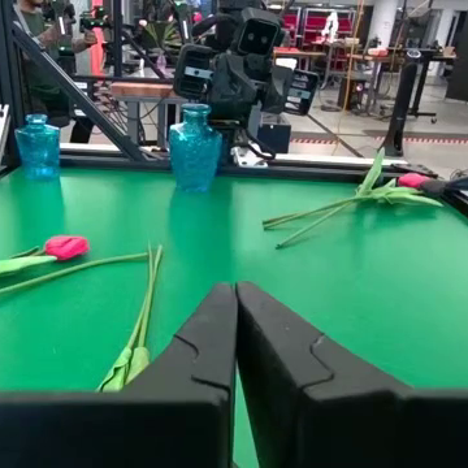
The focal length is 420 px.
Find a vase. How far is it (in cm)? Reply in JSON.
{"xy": [193, 137], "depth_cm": 62.4}
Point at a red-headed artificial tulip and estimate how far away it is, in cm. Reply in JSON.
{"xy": [65, 247], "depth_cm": 44.2}
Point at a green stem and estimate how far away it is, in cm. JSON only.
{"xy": [60, 273], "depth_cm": 42.5}
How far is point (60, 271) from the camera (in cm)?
42.6
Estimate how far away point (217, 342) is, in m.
0.07
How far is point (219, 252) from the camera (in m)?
0.49
